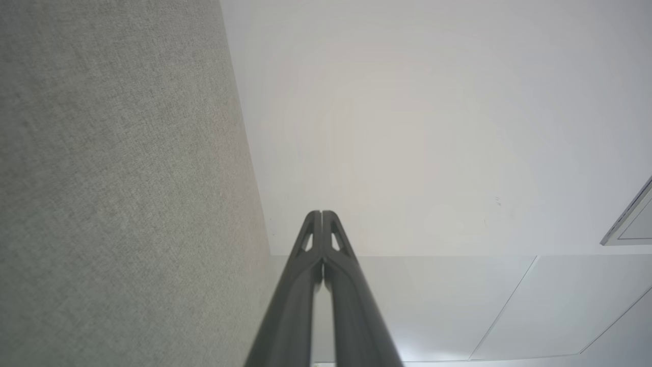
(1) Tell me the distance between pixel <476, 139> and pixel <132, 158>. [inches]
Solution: 22.3 in
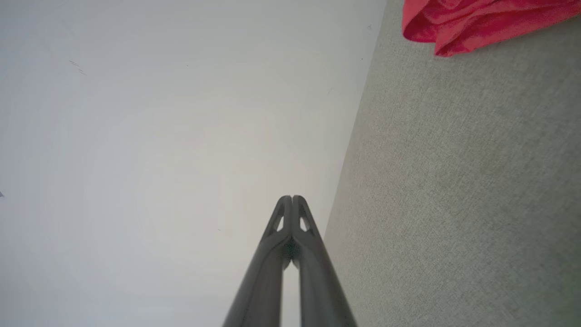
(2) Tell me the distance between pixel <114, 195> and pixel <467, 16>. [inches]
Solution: 30.2 in
